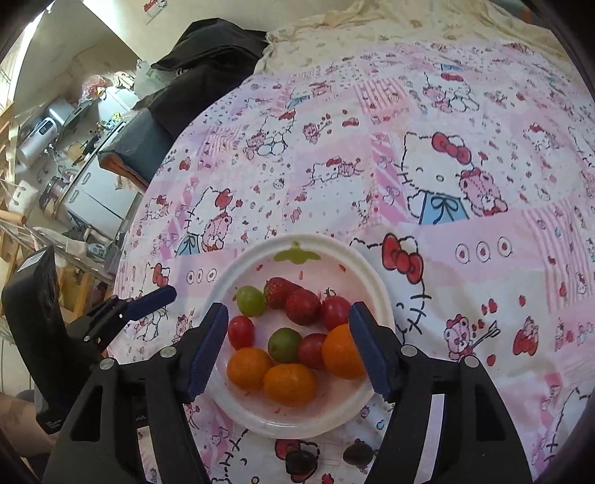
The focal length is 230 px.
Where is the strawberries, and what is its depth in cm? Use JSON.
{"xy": [294, 300], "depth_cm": 19.3}
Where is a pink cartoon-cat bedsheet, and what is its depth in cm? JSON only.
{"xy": [409, 130], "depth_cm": 23.6}
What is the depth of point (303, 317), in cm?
19.0
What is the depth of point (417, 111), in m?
0.241
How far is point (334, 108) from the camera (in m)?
0.332
